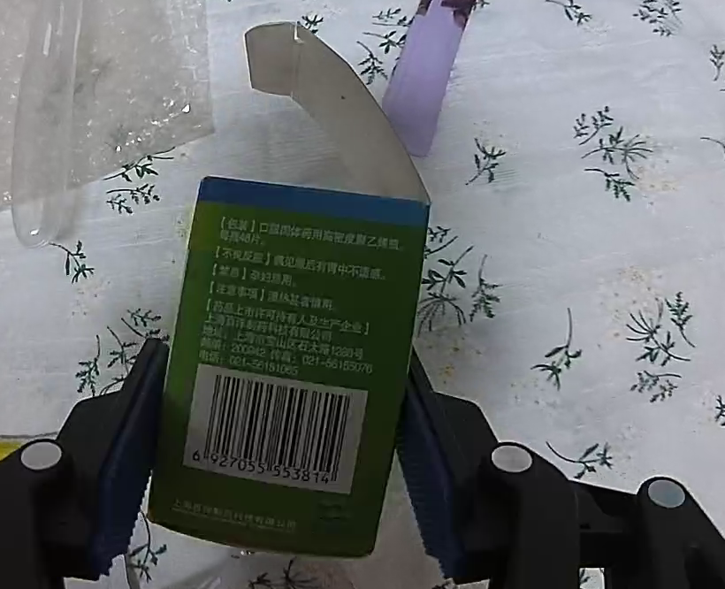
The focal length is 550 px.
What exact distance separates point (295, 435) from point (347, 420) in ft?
0.03

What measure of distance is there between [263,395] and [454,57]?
0.19 metres

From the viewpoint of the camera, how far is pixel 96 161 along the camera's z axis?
0.21 metres

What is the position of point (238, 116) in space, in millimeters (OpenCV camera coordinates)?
(-53, -76, 220)

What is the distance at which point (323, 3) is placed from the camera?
0.23 meters

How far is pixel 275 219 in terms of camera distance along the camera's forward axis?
4.05 inches

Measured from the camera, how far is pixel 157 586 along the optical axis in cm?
17.9

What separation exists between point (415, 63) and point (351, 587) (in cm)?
21.6

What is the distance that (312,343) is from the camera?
10.2 centimetres

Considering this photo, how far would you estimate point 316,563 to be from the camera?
186mm

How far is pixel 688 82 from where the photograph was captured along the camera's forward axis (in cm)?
23.3

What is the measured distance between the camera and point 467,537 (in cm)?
7.3

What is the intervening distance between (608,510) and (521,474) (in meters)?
0.02

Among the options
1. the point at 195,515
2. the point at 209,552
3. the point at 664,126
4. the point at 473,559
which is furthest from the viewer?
the point at 664,126

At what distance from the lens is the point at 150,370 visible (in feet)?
0.33

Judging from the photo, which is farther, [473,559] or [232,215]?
[232,215]

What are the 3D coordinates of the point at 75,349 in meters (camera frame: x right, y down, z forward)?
(-0.114, 0.025, 0.197)

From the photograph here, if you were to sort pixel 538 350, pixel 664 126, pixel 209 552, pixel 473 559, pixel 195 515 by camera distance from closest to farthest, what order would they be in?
pixel 473 559 → pixel 195 515 → pixel 209 552 → pixel 538 350 → pixel 664 126

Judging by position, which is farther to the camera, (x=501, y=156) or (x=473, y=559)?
(x=501, y=156)

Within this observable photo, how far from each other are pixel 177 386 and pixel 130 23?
214mm

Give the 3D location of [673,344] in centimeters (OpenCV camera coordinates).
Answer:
(13.4, 2.5, 20.7)

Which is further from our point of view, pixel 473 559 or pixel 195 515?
pixel 195 515

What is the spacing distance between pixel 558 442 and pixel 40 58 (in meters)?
0.30
